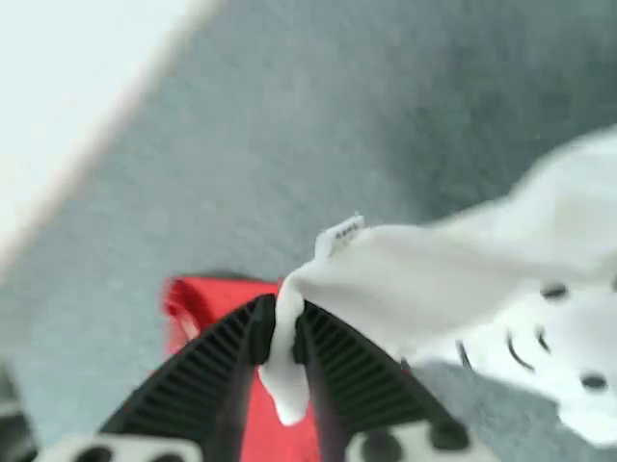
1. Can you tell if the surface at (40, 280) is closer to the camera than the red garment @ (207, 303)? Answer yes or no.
no
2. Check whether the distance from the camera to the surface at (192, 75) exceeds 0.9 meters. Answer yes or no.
no
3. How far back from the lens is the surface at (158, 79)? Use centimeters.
Roughly 38.9 centimeters from the viewpoint.
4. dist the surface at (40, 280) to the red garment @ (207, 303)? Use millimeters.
241 millimeters or so.
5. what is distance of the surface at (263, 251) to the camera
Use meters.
Close to 0.340 meters.
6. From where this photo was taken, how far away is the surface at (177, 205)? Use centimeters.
The camera is 38.0 centimeters from the surface at (177, 205).
